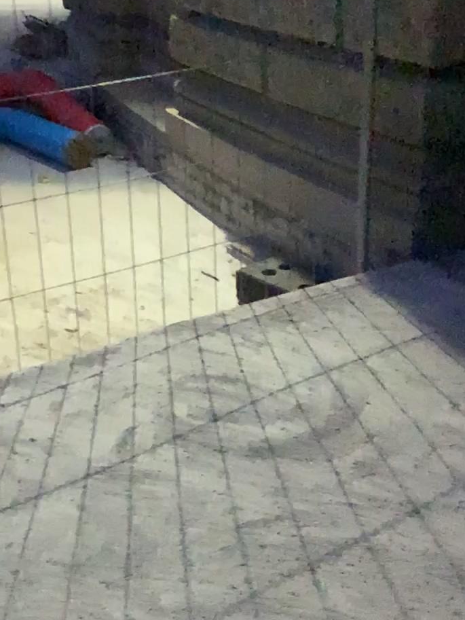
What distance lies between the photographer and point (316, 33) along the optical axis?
13.0ft

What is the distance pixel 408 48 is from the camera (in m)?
3.80

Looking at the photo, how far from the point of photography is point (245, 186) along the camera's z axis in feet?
11.9

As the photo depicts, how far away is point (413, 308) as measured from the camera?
11.6 feet

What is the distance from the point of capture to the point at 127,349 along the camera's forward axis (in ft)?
11.0

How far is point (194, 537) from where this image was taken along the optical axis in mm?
2434

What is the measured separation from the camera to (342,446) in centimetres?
278

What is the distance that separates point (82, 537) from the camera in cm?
245

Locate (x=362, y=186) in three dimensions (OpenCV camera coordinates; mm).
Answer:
(465, -442, 3932)

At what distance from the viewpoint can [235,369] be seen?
3.19 m
